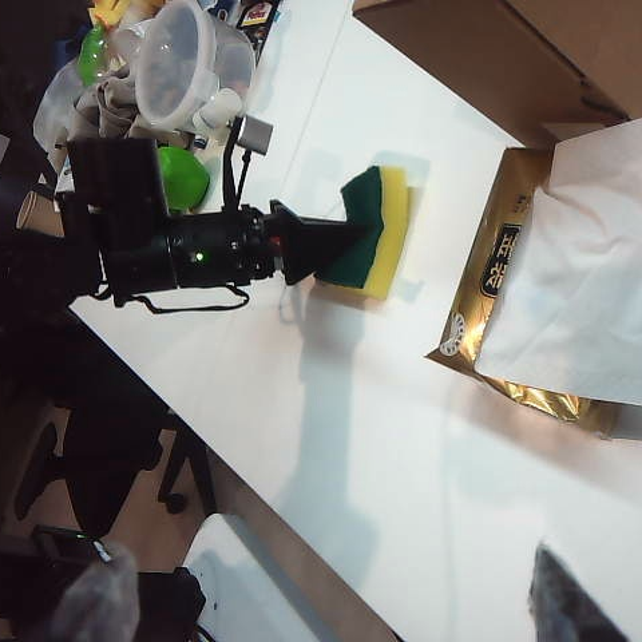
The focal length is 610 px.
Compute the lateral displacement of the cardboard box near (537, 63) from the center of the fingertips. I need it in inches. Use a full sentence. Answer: The left-right offset of the cardboard box near (537, 63) with respect to the end effector is 2.5 in right.
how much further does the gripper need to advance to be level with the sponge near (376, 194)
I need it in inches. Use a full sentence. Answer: The along-axis distance from the fingertips to the sponge near (376, 194) works out to 16.4 in.
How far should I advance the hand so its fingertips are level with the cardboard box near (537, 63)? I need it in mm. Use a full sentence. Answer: Looking down the gripper's axis, the fingertips are behind the cardboard box near (537, 63) by 214 mm.
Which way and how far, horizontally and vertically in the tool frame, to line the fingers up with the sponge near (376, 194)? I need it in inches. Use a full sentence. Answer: Aligning the claw with the sponge near (376, 194) in the gripper's frame takes 0.6 in left and 3.6 in down.
